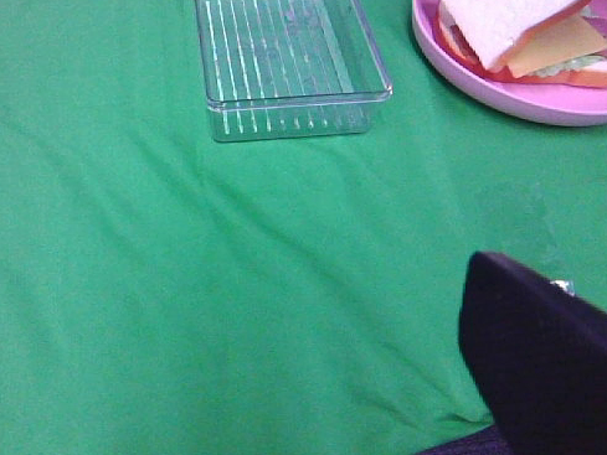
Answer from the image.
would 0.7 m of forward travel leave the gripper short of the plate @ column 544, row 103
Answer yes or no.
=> no
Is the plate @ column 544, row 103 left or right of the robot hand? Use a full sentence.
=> Horizontally, the plate @ column 544, row 103 is offset from the gripper to the right.
